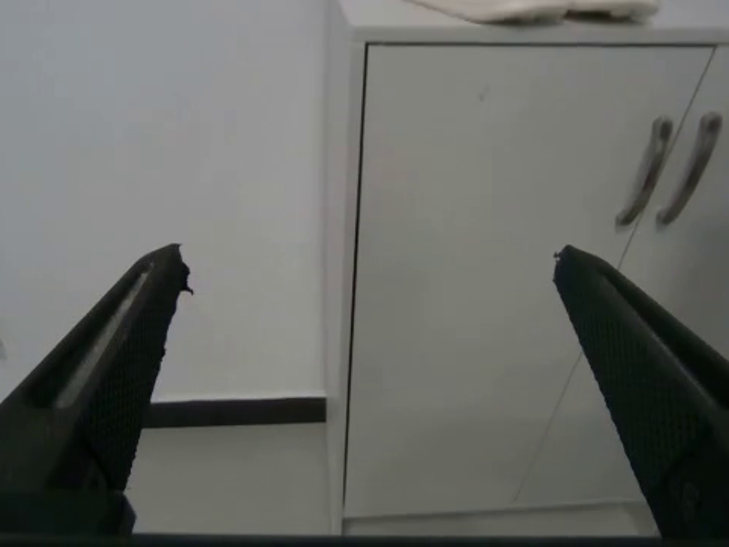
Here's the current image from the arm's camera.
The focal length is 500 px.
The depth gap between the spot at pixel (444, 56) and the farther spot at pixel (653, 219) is 11.6 centimeters.
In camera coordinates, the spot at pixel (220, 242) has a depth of 74.4 centimeters.
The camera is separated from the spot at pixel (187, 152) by 66.4 centimeters.
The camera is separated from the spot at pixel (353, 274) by 46.0 centimeters.
